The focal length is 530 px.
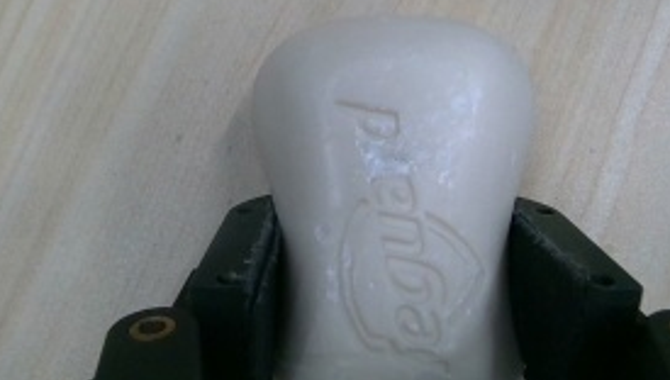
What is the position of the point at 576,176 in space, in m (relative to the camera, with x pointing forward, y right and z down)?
(0.115, 0.053, -0.003)

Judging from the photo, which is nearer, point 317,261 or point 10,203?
point 317,261

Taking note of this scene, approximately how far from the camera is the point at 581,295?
6.6 centimetres

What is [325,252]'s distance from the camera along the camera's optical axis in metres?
0.072

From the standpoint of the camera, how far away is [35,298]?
0.380ft

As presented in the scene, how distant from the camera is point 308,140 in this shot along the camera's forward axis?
74 millimetres

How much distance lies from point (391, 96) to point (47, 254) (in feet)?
0.290

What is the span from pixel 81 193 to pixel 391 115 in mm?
80

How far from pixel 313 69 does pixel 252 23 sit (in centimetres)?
5.4

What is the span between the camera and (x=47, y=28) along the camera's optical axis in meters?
0.125

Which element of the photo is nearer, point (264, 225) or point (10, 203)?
point (264, 225)

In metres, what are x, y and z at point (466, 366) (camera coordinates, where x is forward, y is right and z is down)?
(0.069, 0.017, 0.023)

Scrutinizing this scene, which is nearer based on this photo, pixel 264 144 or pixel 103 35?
pixel 264 144

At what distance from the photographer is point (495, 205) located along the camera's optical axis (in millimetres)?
76

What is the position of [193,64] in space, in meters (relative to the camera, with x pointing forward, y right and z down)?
(0.122, -0.032, -0.029)

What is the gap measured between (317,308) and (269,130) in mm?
28

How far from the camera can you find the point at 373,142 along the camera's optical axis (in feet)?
0.238

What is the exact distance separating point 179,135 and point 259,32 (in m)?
0.030

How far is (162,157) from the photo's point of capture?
11.9 centimetres

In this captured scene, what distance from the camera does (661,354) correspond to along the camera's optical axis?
0.060m

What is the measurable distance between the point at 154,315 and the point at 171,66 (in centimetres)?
7.2
